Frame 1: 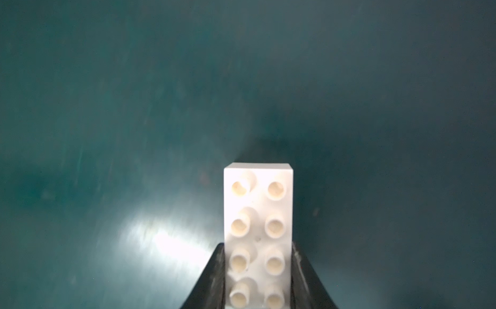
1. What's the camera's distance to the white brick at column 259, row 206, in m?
0.081 m
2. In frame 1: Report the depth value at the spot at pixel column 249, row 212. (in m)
0.081 m
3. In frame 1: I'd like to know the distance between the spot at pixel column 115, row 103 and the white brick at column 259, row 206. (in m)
0.106 m
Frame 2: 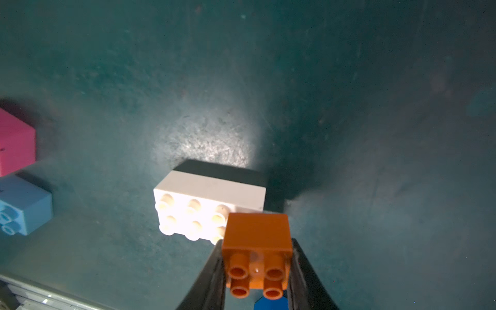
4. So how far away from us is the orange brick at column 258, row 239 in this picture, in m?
0.078 m
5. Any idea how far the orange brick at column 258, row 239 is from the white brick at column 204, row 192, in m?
0.039 m
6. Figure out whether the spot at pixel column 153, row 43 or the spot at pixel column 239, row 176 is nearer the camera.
the spot at pixel column 153, row 43
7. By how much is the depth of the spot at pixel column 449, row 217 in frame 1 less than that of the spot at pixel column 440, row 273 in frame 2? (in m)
0.027 m
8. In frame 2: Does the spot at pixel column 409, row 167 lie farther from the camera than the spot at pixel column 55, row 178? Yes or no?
no
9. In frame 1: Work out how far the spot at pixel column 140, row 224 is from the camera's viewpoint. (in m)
0.115 m
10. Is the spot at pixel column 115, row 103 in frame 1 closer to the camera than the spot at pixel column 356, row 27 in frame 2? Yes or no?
no
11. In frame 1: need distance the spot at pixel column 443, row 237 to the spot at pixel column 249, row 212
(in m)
0.106 m
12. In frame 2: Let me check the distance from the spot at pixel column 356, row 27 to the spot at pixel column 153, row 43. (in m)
0.095 m
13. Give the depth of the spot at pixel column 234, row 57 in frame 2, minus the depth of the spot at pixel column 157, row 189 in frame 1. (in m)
-0.027 m
